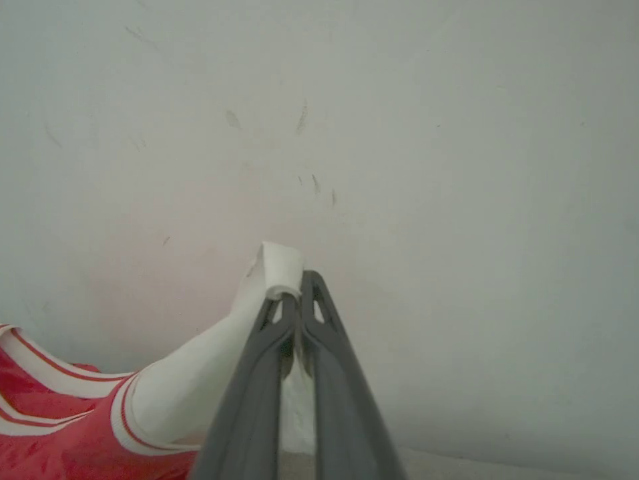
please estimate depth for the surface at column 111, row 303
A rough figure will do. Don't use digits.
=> thirty-nine centimetres
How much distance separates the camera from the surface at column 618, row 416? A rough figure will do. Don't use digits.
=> thirty-six centimetres
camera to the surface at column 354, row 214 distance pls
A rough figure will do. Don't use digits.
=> thirty centimetres
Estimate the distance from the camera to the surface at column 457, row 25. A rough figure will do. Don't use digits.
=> twenty-four centimetres
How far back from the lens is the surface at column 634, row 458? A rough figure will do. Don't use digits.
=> thirty-eight centimetres
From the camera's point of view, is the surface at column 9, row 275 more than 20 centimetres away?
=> yes
